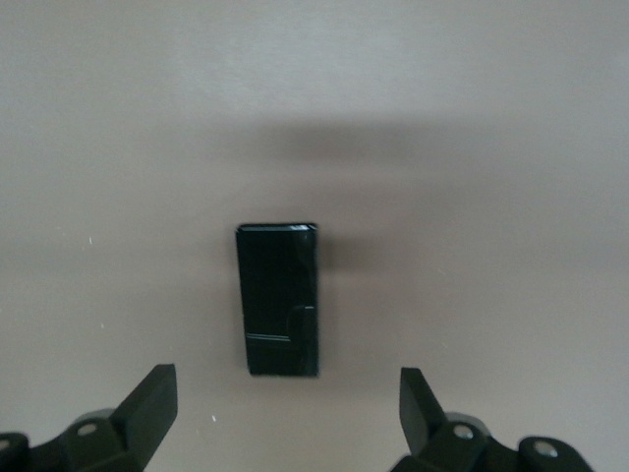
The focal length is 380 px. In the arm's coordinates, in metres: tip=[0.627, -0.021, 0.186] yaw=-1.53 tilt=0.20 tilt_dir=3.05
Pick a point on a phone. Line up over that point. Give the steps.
Phone: pixel (276, 251)
Where the gripper would land: (307, 242)
Error right in the picture ≈ -0.027 m
Error up in the picture ≈ -0.008 m
Picture right, in the arm's axes = (cos(yaw), sin(yaw)) = (cos(-1.53), sin(-1.53)) = (0.041, -0.999)
Picture up, in the arm's axes = (-sin(yaw), cos(yaw)) = (0.999, 0.041)
Move = error right × picture right + error up × picture up = -0.027 × (0.041, -0.999) + (-0.008) × (0.999, 0.041) = (-0.009, 0.027) m
New position = tip + move = (0.627, -0.021) + (-0.009, 0.027) = (0.618, 0.006) m
Length of the move = √((-0.009)² + 0.027²) = 0.028 m
Lined up to begin with (within 0.02 m)? 0.028 ≥ 0.02, so no
